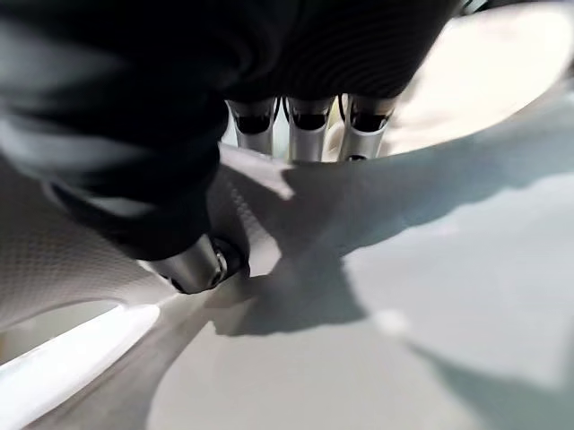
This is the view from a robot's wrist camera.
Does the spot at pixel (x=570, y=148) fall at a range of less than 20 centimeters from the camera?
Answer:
Yes.
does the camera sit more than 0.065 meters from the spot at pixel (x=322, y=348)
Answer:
Yes.
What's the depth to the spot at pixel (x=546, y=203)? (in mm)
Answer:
Around 107 millimeters.
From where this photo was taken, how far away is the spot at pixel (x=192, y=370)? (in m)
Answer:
Somewhere near 0.105 meters.
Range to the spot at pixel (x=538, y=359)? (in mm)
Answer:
It's 79 millimeters away.
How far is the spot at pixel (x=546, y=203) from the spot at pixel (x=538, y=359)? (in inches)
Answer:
Just about 2.4 inches.
